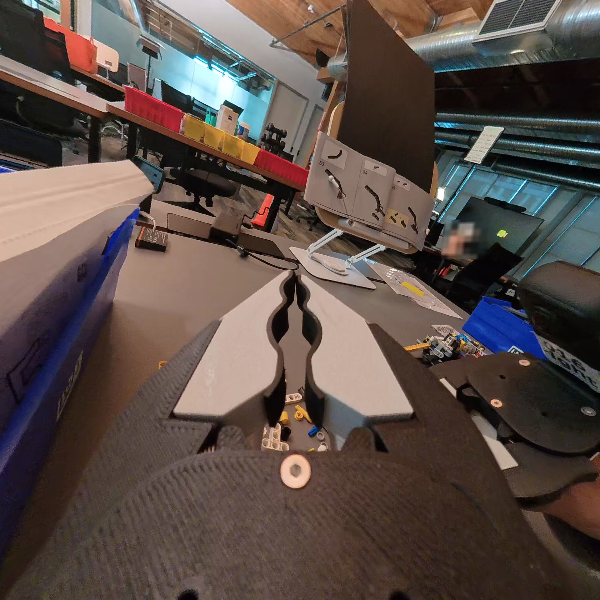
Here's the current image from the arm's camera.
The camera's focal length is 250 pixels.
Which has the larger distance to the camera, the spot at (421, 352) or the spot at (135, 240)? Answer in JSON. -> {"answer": "spot at (421, 352)"}
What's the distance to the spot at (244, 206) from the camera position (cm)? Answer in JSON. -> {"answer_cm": 396.5}
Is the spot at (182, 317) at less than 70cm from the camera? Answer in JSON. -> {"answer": true}
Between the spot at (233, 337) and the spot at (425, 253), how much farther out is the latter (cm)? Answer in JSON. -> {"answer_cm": 300.9}
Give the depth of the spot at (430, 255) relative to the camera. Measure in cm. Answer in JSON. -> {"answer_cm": 305.4}
